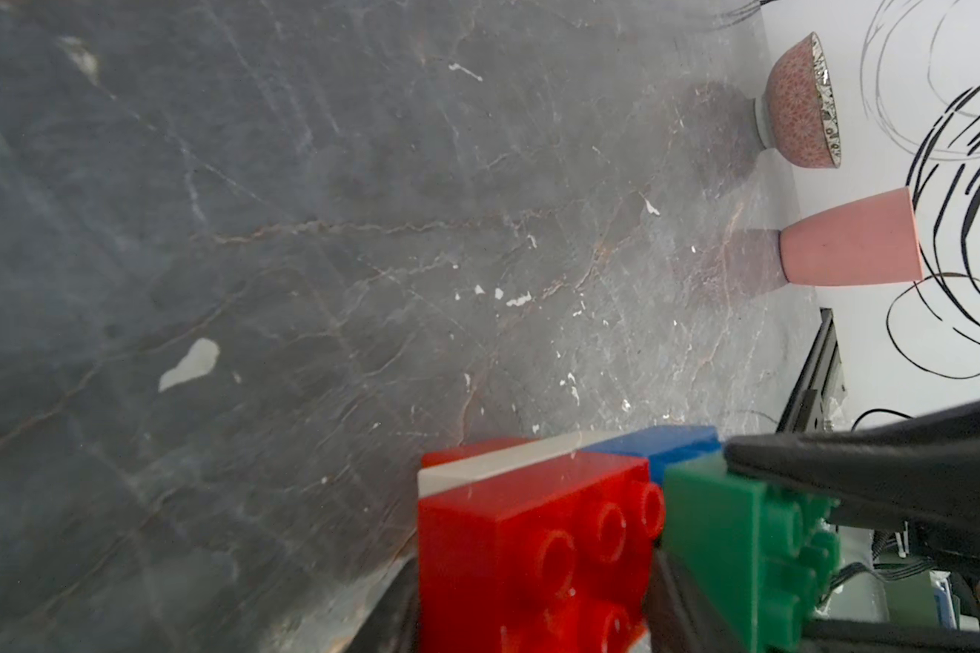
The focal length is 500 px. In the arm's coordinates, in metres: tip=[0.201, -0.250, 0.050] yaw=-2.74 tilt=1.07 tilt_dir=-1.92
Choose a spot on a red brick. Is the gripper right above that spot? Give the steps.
Red brick: pixel (523, 557)
Spot straight below the gripper: (536, 572)
Offset right in the picture ~ -0.021 m
Offset up in the picture ~ 0.009 m
Picture right, in the arm's axes = (cos(yaw), sin(yaw)) = (cos(-2.74), sin(-2.74)) = (-0.920, -0.391)
Picture up, in the arm's axes = (-sin(yaw), cos(yaw)) = (0.391, -0.920)
Move = offset right * picture right + offset up * picture up = -0.021 * (-0.920, -0.391) + 0.009 * (0.391, -0.920) = (0.023, 0.000) m
New position = tip + move = (0.201, -0.250) + (0.023, 0.000) = (0.224, -0.250) m
Distance to move = sqrt(0.023**2 + 0.000**2) = 0.023 m
Lined up (within 0.02 m)? 0.023 >= 0.02, so no
